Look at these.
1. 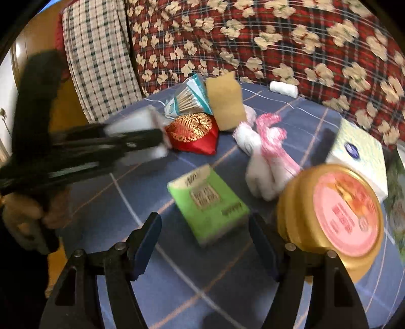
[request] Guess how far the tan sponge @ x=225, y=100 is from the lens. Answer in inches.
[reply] 6.6 inches or so.
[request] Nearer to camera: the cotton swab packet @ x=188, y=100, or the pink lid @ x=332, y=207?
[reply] The pink lid sits closer.
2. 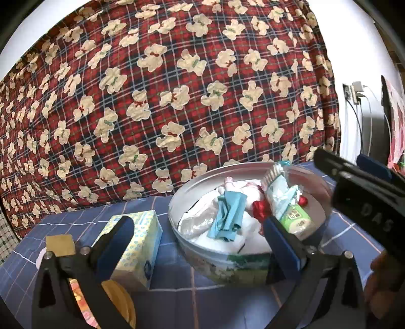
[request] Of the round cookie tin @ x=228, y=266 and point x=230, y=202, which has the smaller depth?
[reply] Should be the round cookie tin @ x=228, y=266.
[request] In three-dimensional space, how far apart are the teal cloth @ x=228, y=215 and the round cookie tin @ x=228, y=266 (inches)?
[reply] Somewhere around 2.8 inches.
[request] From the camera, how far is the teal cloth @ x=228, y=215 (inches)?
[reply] Roughly 7.5 inches.
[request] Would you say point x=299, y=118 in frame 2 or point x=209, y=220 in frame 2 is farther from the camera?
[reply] I think point x=299, y=118 in frame 2.
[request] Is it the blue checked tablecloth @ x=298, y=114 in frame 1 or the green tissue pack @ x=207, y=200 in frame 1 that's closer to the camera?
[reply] the green tissue pack
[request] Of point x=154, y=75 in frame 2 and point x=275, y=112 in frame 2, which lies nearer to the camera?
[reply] Looks like point x=154, y=75 in frame 2.
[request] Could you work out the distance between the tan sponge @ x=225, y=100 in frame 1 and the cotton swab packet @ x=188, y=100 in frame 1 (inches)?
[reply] Roughly 2.5 inches.
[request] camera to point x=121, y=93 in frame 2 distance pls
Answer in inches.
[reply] It's 11.8 inches away.
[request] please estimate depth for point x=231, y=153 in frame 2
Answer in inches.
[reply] I'd say 16.2 inches.
